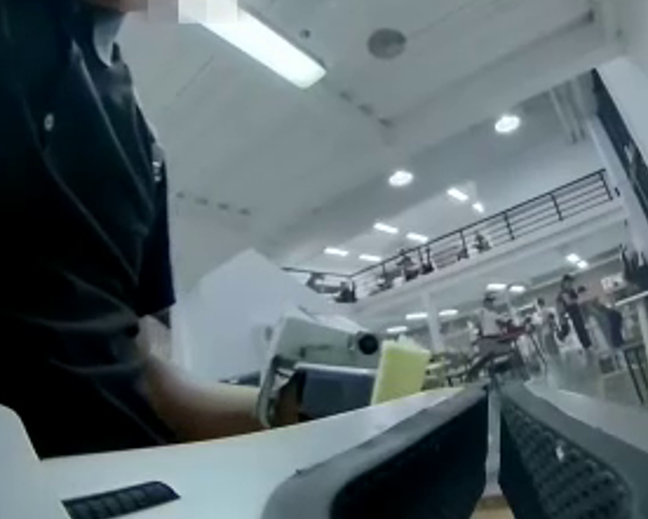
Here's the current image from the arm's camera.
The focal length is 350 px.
Looking at this photo, what's the depth of the spot at (184, 179) in metres? Return JSON.
=> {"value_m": 3.25}
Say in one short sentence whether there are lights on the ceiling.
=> Yes, several lights are on the ceiling.
The spot at (289, 88) from the spot at (520, 163), distance in metres? Return JSON.
=> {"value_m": 2.85}
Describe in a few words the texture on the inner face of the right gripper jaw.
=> A grid of small raised bumps
Estimate the true distance between the spot @ (400, 369) and the spot at (247, 153). Use metres. Return JSON.
=> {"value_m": 3.04}
Can you tell me which is farther away, the spot @ (400, 369) or the spot at (289, 88)? Return JSON.
=> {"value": "spot at (289, 88)"}
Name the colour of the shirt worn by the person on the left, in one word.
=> Black
